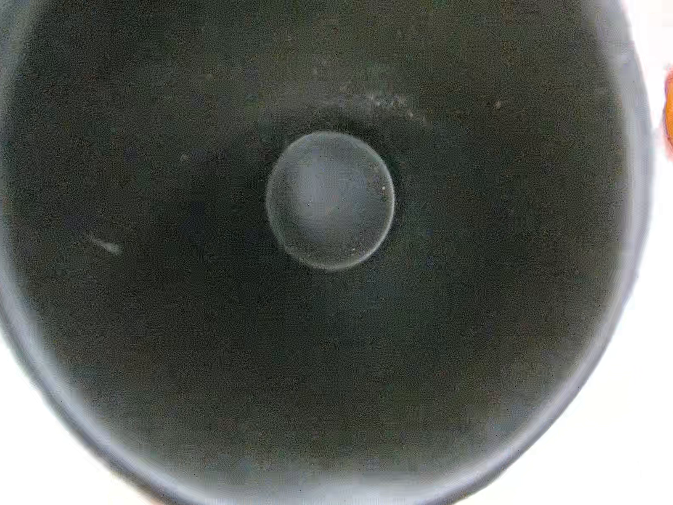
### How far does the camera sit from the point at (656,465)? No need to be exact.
213 millimeters

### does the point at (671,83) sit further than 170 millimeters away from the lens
yes

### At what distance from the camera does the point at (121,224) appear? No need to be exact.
66 millimeters

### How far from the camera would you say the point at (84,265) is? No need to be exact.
57 millimeters

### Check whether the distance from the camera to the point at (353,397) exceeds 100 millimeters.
no

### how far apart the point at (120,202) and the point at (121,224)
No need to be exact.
5 millimeters

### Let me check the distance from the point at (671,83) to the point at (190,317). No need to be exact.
420 millimeters

